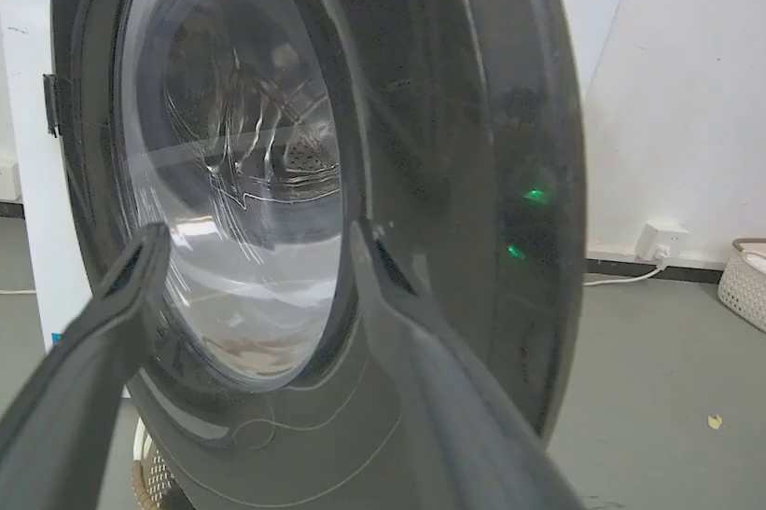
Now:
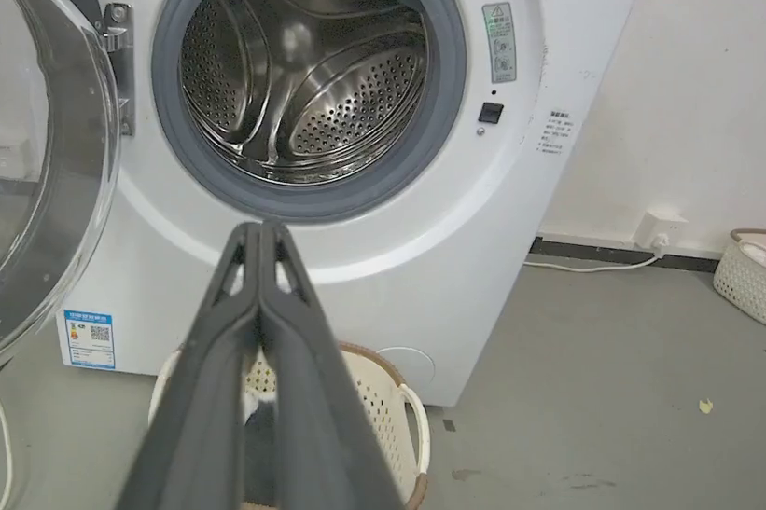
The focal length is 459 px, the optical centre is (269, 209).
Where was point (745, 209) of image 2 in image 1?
[746, 218]
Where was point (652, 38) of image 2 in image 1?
[644, 49]
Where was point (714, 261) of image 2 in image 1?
[717, 272]
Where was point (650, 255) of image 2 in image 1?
[652, 268]
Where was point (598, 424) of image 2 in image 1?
[603, 443]
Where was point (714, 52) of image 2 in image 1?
[707, 62]
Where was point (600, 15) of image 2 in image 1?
[584, 26]
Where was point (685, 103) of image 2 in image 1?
[680, 114]
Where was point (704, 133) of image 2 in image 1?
[701, 143]
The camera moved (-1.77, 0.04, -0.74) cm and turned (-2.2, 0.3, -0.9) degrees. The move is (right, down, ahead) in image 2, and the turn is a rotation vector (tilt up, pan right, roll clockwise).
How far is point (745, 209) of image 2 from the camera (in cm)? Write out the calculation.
Same point in image 1: (746, 218)
Lens distortion: too large to triangulate
Depth by eye ≈ 111.1 cm
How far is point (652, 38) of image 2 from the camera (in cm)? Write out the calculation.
Same point in image 1: (644, 49)
Lens distortion: too large to triangulate
Depth by eye ≈ 93.6 cm
